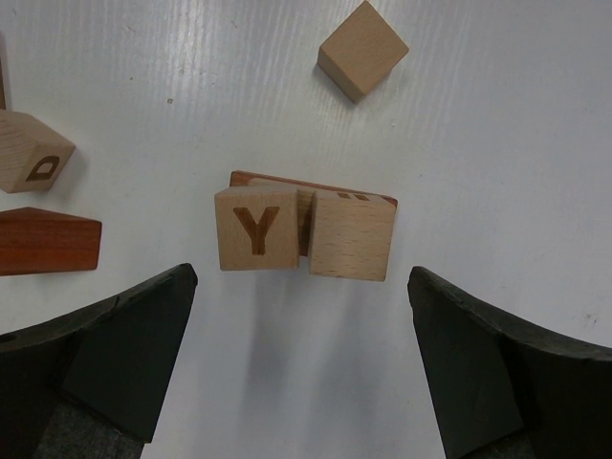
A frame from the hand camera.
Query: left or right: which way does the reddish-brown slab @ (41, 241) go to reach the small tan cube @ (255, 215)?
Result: right
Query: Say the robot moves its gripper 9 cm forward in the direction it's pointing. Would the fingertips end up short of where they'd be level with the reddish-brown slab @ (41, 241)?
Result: nope
